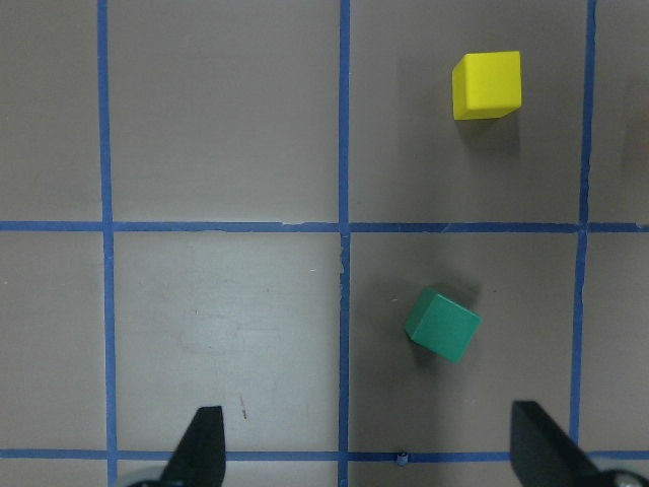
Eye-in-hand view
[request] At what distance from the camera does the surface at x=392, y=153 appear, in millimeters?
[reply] 469 mm
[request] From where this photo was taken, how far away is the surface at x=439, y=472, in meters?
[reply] 0.490 m
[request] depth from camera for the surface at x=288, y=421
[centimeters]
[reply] 48.6 cm
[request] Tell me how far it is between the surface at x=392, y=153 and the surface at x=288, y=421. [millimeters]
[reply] 294 mm
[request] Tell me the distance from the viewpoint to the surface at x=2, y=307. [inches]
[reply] 18.8 in
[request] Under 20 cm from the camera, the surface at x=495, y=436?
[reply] No
